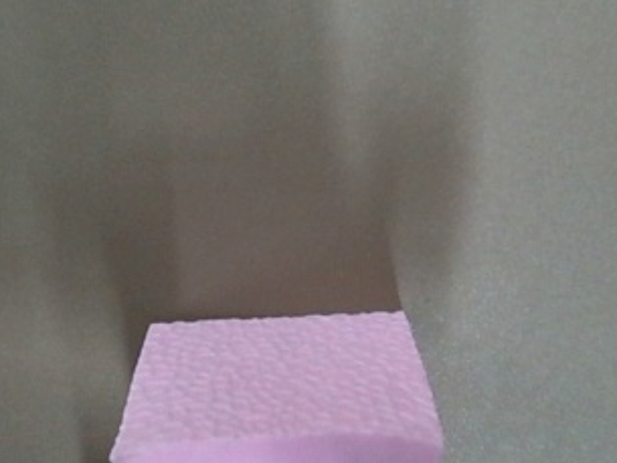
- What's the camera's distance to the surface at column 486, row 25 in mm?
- Around 173 millimetres
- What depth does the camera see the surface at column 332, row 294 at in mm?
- Around 189 millimetres
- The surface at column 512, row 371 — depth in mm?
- Around 192 millimetres
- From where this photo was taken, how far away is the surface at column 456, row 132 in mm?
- Around 179 millimetres
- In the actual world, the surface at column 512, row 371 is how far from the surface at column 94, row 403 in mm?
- Around 105 millimetres
